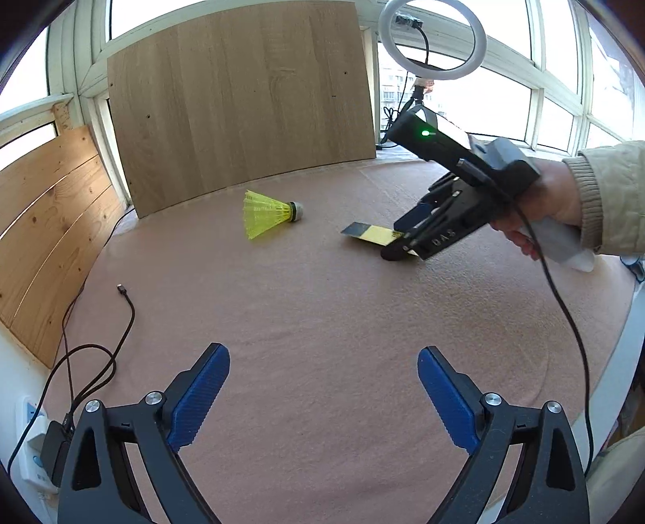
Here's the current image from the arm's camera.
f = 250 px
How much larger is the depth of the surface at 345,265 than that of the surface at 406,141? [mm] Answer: 112mm
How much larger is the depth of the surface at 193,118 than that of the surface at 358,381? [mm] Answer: 189mm
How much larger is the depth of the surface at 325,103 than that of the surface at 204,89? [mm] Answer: 82mm
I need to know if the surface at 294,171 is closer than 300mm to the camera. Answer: No
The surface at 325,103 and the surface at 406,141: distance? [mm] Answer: 373mm
